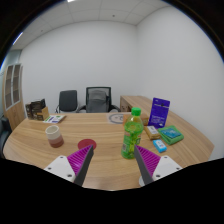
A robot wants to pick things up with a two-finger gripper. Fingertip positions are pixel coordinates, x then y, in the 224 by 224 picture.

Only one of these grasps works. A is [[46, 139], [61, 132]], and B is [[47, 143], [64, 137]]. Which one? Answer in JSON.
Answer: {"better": "A", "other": "slips"}

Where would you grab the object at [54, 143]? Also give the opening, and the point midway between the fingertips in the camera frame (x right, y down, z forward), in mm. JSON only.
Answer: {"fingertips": [[46, 137], [61, 132]], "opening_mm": 90, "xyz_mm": [-277, 111, 333]}

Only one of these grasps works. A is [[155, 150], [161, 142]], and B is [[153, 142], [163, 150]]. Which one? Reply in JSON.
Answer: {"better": "A", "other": "too_narrow"}

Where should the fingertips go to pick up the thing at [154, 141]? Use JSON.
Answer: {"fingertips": [[153, 146], [166, 149]]}

